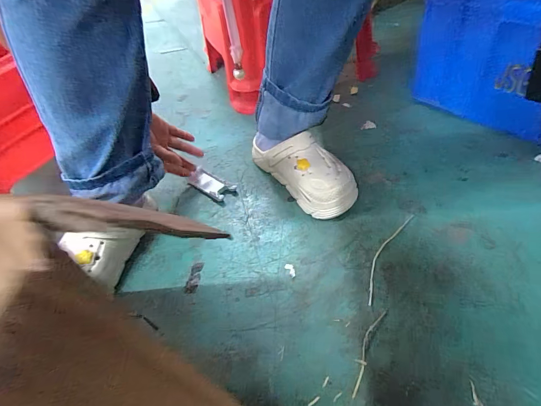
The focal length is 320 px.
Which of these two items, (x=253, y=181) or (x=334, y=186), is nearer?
(x=334, y=186)

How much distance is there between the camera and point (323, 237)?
0.477m

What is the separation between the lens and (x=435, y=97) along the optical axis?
2.176 ft

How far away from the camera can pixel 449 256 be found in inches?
16.77

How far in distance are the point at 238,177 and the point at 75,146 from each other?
0.270 m

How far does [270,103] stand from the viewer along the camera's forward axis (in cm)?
48.4

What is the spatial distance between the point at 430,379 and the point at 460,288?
0.403 ft

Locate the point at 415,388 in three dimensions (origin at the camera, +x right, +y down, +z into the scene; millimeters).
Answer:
(149, 190, 323)

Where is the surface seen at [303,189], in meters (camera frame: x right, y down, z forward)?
(0.051, -0.021, 0.488)

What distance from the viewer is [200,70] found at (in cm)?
108.1

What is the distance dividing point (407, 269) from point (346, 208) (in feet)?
0.395

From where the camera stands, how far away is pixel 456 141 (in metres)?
0.605

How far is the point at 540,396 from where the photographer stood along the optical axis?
0.296 meters

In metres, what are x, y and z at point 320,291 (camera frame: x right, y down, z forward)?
(0.066, 0.115, 0.416)

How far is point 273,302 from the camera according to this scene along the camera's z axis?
0.417 m

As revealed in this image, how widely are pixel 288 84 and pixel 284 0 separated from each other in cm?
10.3

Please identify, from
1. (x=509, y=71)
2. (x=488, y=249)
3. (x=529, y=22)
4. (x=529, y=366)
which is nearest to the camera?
(x=529, y=366)

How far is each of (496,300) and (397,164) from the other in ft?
0.949

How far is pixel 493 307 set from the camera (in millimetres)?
365

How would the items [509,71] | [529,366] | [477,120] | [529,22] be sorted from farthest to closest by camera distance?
[477,120], [509,71], [529,22], [529,366]

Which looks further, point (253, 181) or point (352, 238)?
point (253, 181)

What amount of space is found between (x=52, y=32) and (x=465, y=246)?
1.735 feet

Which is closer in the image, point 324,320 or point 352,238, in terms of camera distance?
point 324,320
